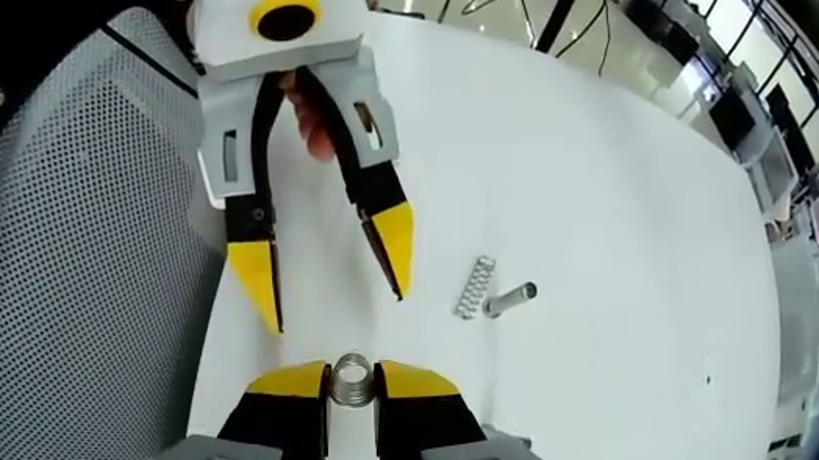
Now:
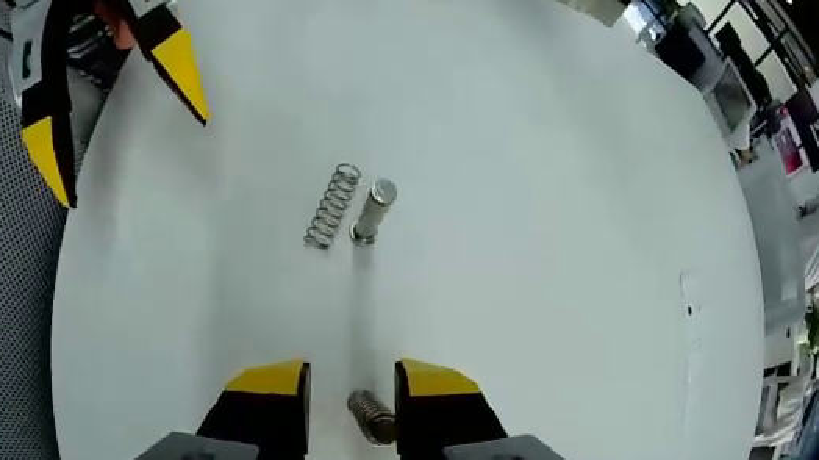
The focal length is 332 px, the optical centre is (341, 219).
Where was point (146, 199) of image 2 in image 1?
[319, 264]
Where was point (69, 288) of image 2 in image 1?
[232, 332]
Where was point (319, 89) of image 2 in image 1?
[463, 186]
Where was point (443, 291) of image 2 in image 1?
[542, 357]
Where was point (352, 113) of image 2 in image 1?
[488, 211]
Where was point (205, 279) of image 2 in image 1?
[375, 338]
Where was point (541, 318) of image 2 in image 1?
[601, 379]
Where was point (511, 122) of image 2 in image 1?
[597, 223]
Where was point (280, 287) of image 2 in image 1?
[434, 348]
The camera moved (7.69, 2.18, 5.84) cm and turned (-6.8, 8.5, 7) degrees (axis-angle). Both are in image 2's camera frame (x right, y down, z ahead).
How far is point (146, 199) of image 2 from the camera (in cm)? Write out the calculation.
Same point in image 1: (319, 264)
Lens distortion: too large to triangulate
Depth by eye ≈ 19.0 cm
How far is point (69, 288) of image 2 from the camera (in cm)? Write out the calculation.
Same point in image 1: (232, 332)
Lens distortion: too large to triangulate
Depth by eye ≈ 16.2 cm
